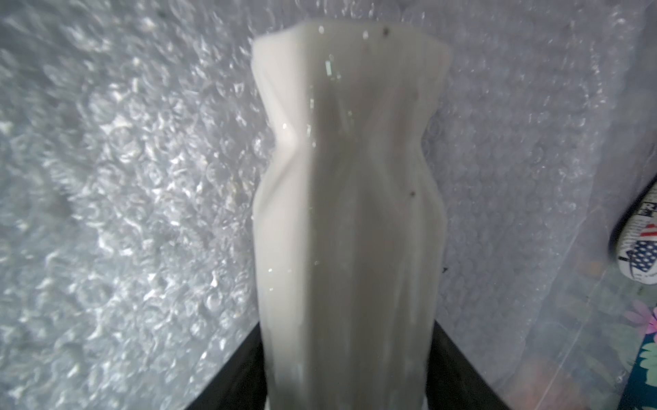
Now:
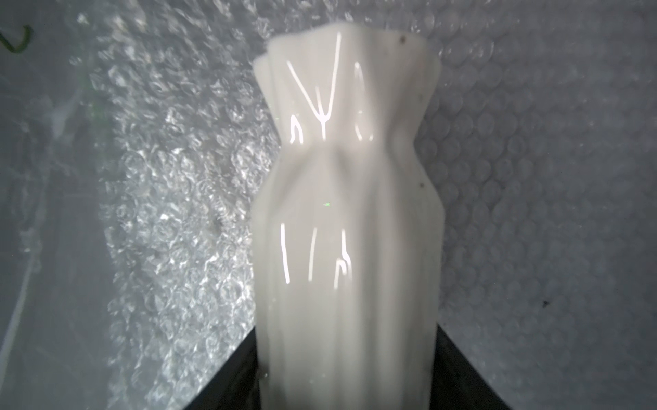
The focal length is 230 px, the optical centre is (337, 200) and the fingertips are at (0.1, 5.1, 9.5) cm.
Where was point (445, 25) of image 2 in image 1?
out of view
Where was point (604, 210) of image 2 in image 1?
[489, 189]
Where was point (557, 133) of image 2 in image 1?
[466, 119]
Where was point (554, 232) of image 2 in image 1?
[455, 208]
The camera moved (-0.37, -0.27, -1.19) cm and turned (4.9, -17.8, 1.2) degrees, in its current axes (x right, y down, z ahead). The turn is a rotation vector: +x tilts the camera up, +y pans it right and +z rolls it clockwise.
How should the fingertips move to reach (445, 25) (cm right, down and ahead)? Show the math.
In image 1: out of view, so can't triangulate
Depth by eye ≈ 9.9 cm
Right of the camera ≈ 4.6 cm
Down from the camera ≈ -7.0 cm
Offset = (right, down, depth) - fingertips = (4.6, -7.0, 9.9) - (0.1, 5.1, 9.5) = (4.5, -12.1, 0.4) cm
Is that point where the fingertips would close? no
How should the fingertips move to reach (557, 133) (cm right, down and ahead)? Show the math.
In image 1: (466, 119)
Lens distortion: small
Corrected for the turn = (466, 119) rotated by (-4.9, 17.8, -1.2) degrees = (575, 118)
Parallax in x = 575 - 557 = 18 px
Pixels from centre = 575 - 337 = 238 px
Depth = (focal length × move right - pixels from centre × move ahead) / parallax = (230 × (-0.37) - 238 × (-1.19)) / 18 = (-85.1 - (-283.22)) / 18 = 198.12 / 18 = 11.0 cm
Right of the camera ≈ 10.6 cm
Down from the camera ≈ -3.0 cm
Offset = (right, down, depth) - fingertips = (10.6, -3.0, 11.0) - (0.1, 5.1, 9.5) = (10.5, -8.1, 1.5) cm
Is that point where the fingertips would close? no
